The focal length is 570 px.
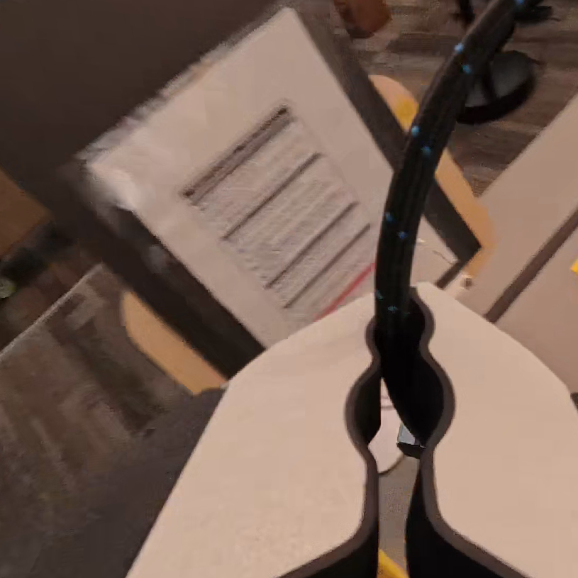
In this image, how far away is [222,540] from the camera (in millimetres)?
71

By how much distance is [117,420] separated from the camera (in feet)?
7.019

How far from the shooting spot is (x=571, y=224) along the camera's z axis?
74.0 cm

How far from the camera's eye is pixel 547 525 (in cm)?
6.5

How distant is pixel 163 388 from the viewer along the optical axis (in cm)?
213.0
